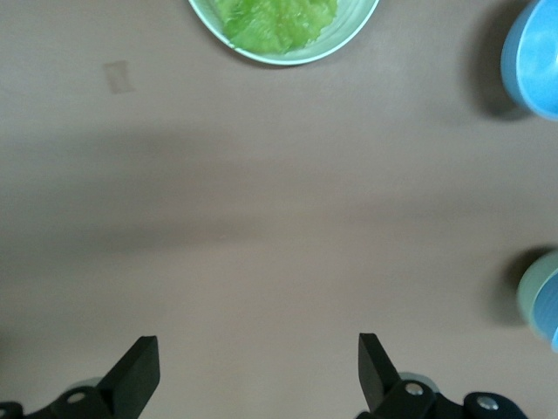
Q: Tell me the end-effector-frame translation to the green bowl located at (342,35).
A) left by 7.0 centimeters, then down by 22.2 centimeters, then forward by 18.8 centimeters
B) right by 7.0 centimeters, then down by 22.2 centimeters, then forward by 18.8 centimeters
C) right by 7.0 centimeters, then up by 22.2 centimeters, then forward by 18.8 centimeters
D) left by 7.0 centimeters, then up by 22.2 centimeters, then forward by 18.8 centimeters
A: C) right by 7.0 centimeters, then up by 22.2 centimeters, then forward by 18.8 centimeters
